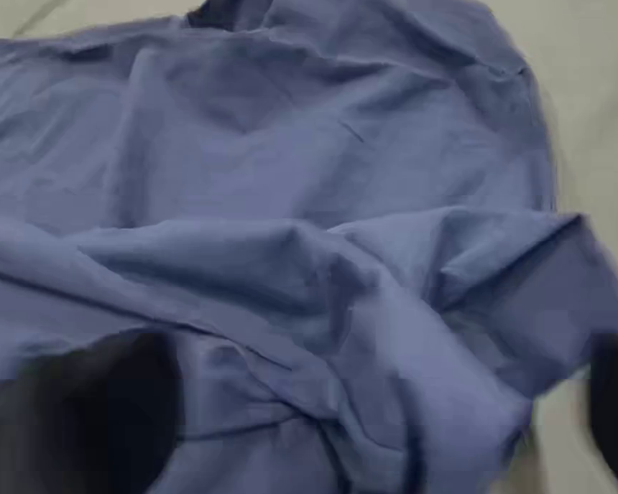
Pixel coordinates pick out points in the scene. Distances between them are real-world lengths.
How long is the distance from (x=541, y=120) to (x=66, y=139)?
28.0 cm

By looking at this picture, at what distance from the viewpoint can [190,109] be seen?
216mm

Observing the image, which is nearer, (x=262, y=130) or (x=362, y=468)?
(x=362, y=468)

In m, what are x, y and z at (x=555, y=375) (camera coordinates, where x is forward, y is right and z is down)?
(0.151, 0.102, 0.061)

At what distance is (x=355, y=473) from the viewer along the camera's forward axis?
0.139 metres

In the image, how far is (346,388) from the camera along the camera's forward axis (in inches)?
6.60

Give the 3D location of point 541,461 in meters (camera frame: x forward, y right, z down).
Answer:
(0.114, 0.073, 0.079)

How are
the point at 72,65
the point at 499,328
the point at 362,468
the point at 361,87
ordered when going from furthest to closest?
the point at 72,65, the point at 361,87, the point at 499,328, the point at 362,468

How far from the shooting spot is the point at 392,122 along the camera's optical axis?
185 millimetres

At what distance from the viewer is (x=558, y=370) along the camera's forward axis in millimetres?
151

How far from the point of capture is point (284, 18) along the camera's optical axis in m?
0.214

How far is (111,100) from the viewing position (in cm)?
24.1

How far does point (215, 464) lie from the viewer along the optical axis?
137 millimetres

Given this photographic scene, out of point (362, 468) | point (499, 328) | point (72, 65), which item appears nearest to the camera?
point (362, 468)

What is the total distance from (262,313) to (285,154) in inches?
2.99

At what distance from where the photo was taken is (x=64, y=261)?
0.207 m

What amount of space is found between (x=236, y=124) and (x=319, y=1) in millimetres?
90

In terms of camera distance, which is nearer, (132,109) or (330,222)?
(330,222)

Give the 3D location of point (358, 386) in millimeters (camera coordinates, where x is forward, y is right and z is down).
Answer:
(164, 19, 58)

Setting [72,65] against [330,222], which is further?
[72,65]

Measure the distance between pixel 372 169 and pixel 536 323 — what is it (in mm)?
99

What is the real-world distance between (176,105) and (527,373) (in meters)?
0.225

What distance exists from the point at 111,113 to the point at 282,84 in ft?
0.386
